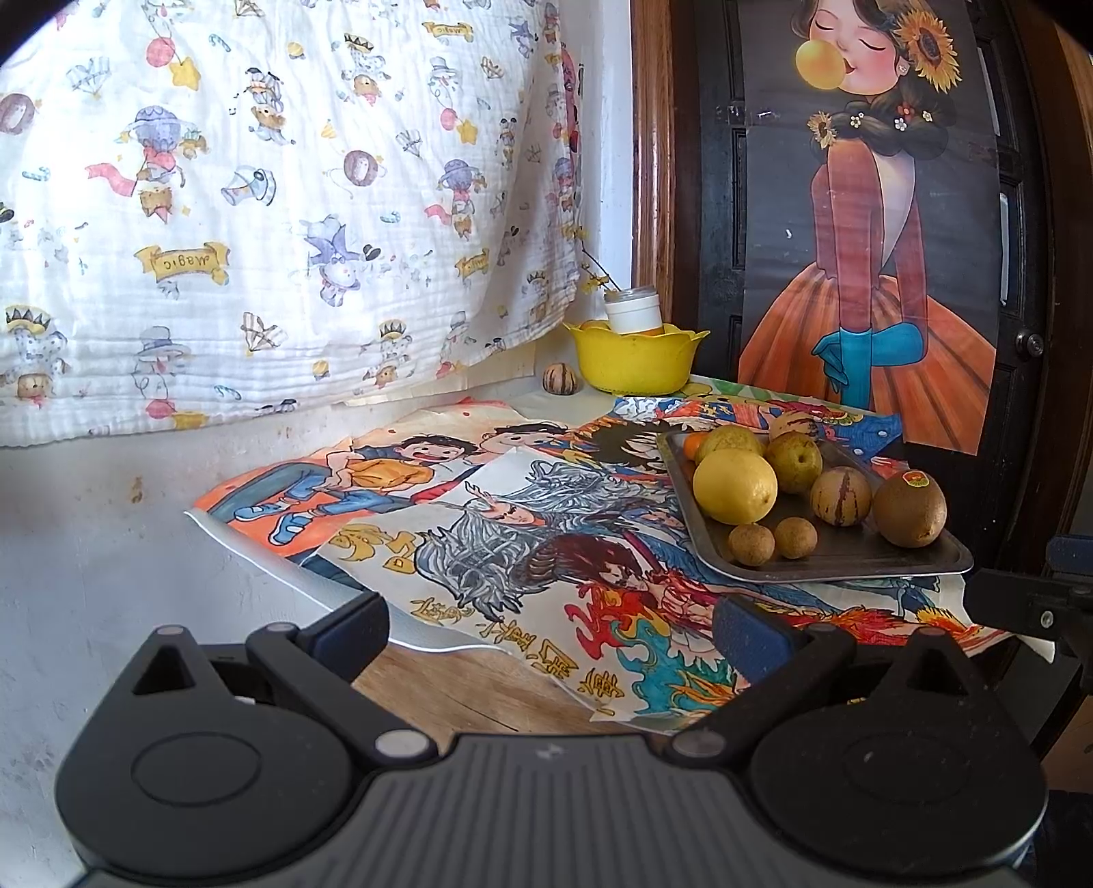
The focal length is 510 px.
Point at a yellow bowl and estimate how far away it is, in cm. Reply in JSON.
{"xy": [620, 365], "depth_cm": 70.2}
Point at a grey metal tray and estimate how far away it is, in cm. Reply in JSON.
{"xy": [848, 553], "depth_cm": 29.6}
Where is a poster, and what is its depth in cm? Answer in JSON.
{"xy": [874, 248], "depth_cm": 80.6}
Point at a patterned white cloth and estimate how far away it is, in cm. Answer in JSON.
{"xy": [256, 207], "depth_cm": 28.4}
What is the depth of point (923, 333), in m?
0.813
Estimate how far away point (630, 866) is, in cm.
3.9
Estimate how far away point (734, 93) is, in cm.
81.3
